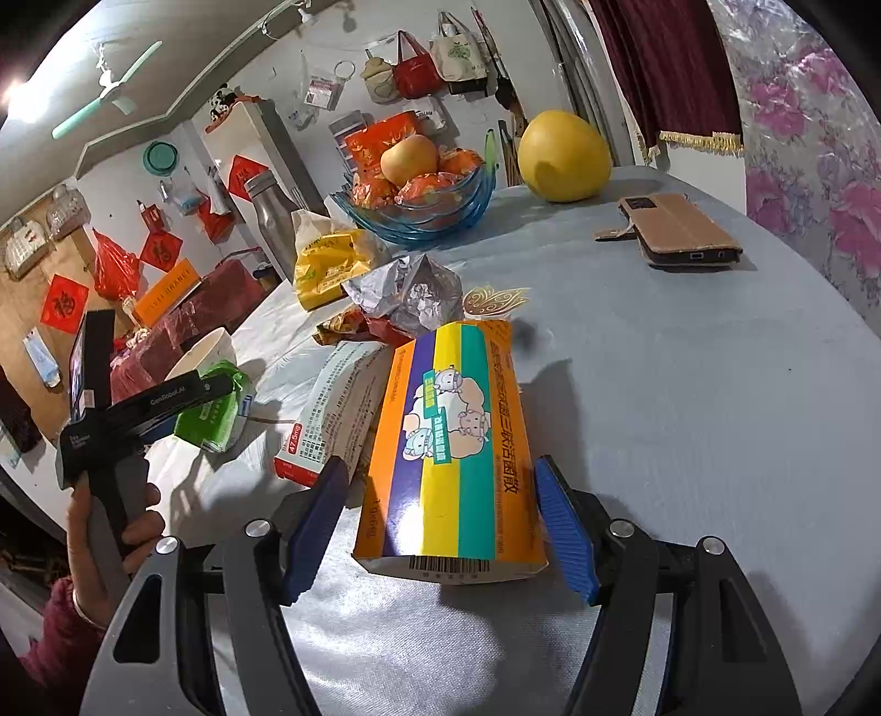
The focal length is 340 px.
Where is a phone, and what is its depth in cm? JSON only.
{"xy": [678, 232], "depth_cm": 21.5}
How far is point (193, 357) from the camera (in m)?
0.365
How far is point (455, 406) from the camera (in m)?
0.119
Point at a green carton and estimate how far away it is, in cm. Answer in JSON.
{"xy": [221, 408], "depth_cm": 24.7}
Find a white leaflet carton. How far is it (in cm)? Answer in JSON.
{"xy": [336, 408], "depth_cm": 18.3}
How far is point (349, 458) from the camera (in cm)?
17.7
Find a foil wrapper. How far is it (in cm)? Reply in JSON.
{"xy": [408, 292], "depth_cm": 20.3}
